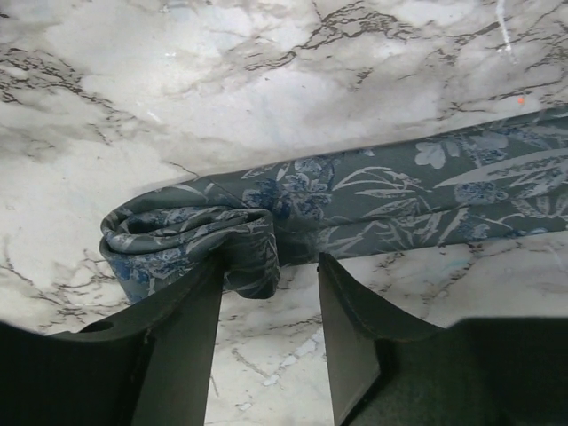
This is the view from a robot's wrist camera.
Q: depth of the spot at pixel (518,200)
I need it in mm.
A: 149 mm
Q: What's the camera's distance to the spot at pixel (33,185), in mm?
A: 161 mm
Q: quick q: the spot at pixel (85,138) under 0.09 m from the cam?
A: no
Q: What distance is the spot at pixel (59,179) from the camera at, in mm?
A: 160 mm
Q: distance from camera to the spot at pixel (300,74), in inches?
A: 5.6 in
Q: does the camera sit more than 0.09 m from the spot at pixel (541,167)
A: yes
